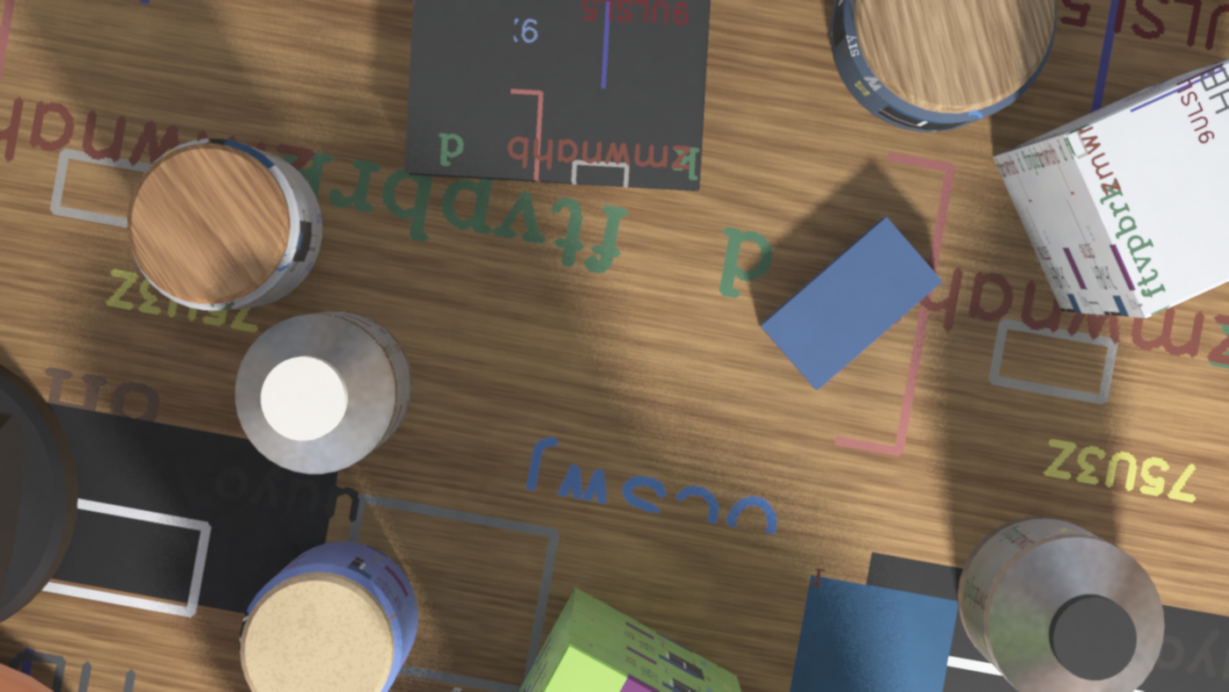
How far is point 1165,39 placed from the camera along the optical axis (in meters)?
1.291

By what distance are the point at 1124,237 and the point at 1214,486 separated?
9.37 inches

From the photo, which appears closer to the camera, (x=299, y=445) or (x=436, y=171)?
(x=299, y=445)

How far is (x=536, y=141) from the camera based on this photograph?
1259 mm

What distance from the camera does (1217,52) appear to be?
4.235 feet

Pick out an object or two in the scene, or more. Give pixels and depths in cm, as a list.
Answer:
- jar (330, 623): 117.0 cm
- block (851, 303): 126.9 cm

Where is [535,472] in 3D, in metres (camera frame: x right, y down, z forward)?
(-0.032, 0.052, 1.294)

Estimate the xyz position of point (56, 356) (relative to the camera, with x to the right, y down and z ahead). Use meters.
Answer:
(-0.227, 0.004, 1.293)

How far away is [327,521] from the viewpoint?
129.5cm

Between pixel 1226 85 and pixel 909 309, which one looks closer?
pixel 1226 85

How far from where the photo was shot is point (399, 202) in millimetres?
1292

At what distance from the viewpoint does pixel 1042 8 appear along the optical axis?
118.5 centimetres

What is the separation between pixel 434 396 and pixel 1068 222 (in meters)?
0.279

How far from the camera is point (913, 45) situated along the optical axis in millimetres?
1185

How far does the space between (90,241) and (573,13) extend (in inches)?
8.59

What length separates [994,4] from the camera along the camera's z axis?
1.185 metres

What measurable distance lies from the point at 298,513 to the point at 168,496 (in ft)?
0.173

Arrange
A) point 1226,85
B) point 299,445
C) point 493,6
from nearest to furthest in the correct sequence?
point 1226,85 < point 299,445 < point 493,6
